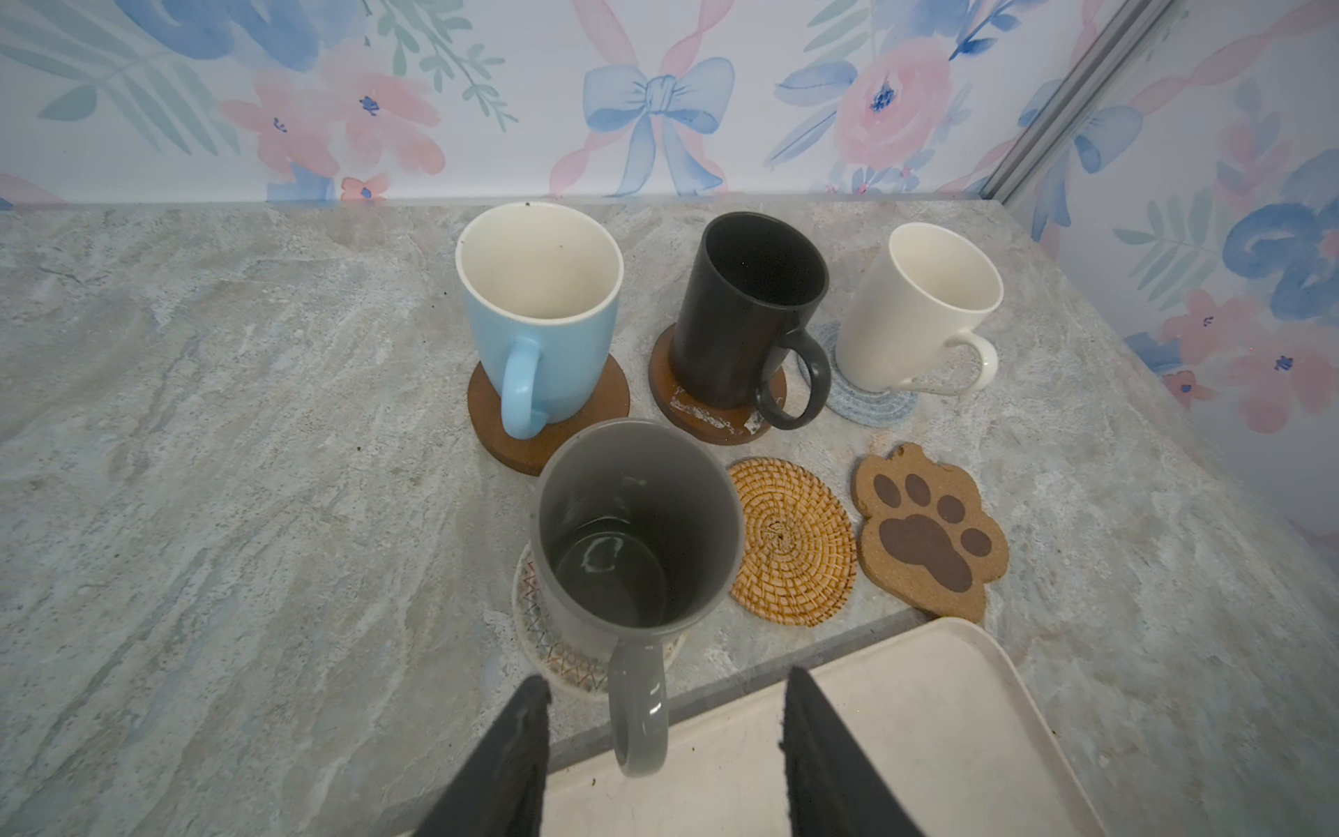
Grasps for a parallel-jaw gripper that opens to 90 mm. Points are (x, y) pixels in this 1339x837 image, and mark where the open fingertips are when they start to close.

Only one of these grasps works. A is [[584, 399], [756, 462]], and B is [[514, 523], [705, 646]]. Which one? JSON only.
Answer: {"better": "B", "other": "slips"}

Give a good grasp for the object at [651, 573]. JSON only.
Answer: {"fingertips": [[516, 526], [715, 629]]}

